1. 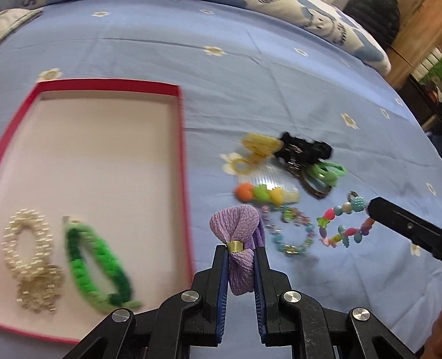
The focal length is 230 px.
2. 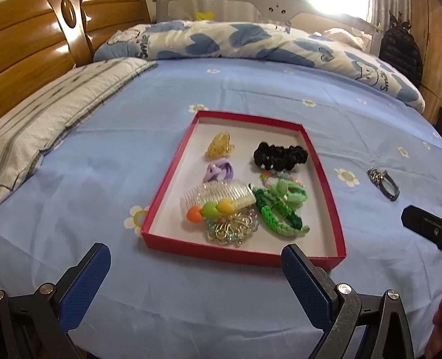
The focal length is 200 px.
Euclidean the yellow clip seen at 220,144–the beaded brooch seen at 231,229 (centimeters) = 13.8
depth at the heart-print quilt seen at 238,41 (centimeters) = 78.1
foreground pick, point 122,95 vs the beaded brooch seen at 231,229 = beaded brooch seen at 231,229
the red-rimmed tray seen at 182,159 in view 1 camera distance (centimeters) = 21.5
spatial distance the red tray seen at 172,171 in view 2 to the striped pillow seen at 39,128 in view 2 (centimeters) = 34.4
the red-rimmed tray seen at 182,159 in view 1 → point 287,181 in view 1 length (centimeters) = 13.4
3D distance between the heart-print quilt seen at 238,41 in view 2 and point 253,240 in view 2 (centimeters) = 90.2
